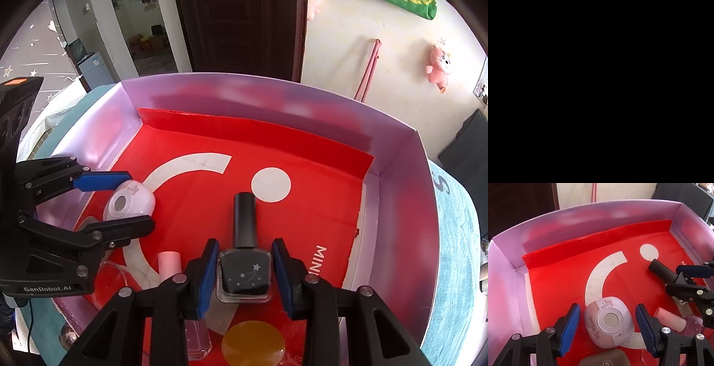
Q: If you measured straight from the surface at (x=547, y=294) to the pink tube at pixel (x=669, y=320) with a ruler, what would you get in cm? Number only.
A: 14.5
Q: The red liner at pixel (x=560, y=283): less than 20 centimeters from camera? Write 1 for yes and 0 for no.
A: 1
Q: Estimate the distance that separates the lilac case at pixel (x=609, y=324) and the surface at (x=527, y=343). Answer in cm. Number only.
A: 7.0
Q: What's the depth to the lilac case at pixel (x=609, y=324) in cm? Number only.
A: 10.2
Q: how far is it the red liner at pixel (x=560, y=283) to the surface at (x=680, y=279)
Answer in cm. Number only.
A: 15.0
